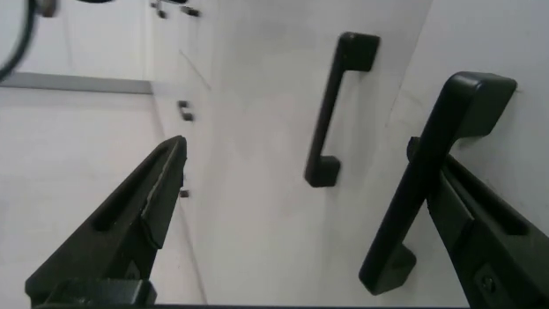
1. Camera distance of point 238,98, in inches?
15.8
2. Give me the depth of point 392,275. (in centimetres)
13.8
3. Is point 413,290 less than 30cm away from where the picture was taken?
Yes
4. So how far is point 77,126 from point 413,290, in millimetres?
1657
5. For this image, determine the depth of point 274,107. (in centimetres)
30.3
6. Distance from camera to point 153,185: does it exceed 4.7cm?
Yes
